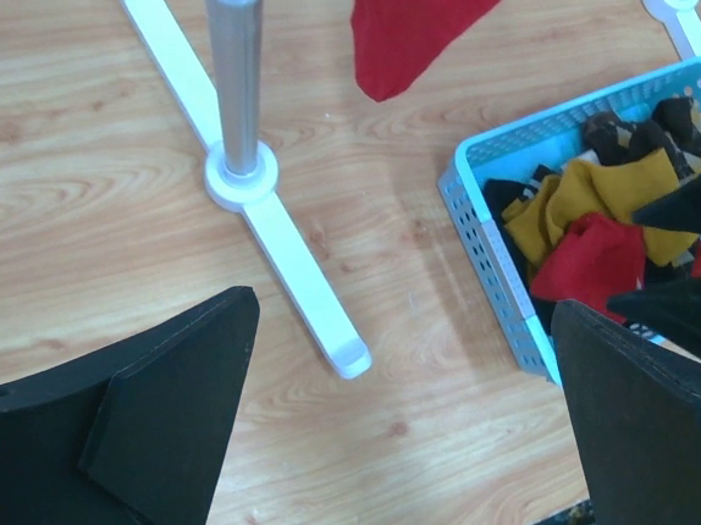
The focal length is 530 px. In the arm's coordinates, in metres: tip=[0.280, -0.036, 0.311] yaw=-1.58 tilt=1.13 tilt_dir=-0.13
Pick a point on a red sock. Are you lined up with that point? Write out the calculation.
Red sock: pixel (591, 269)
Where the gripper would land if it went straight down: (313, 344)
Offset right in the picture ~ 0.218 m
Offset up in the picture ~ 0.065 m
Picture right, in the arm's axes = (cos(yaw), sin(yaw)) = (cos(-1.58), sin(-1.58)) = (-0.009, -1.000)
Picture up, in the arm's axes = (-sin(yaw), cos(yaw)) = (1.000, -0.009)
Move = offset right * picture right + offset up * picture up = 0.218 * (-0.009, -1.000) + 0.065 * (1.000, -0.009) = (0.063, -0.219) m
Goal = tip + move = (0.280, -0.036) + (0.063, -0.219) = (0.343, -0.255) m
Distance to move = sqrt(0.063**2 + (-0.219)**2) = 0.228 m
Lined up (within 0.02 m)? 0.228 >= 0.02, so no
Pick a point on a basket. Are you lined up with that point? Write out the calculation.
Basket: pixel (537, 131)
Where the gripper would land if it went straight down: (313, 344)
Offset right in the picture ~ 0.185 m
Offset up in the picture ~ 0.192 m
Picture right, in the arm's axes = (cos(yaw), sin(yaw)) = (cos(-1.58), sin(-1.58)) = (-0.009, -1.000)
Picture up, in the arm's axes = (-sin(yaw), cos(yaw)) = (1.000, -0.009)
Move = offset right * picture right + offset up * picture up = 0.185 * (-0.009, -1.000) + 0.192 * (1.000, -0.009) = (0.190, -0.187) m
Goal = tip + move = (0.280, -0.036) + (0.190, -0.187) = (0.470, -0.223) m
Distance to move = sqrt(0.190**2 + (-0.187)**2) = 0.267 m
Lined up (within 0.02 m)? 0.267 >= 0.02, so no
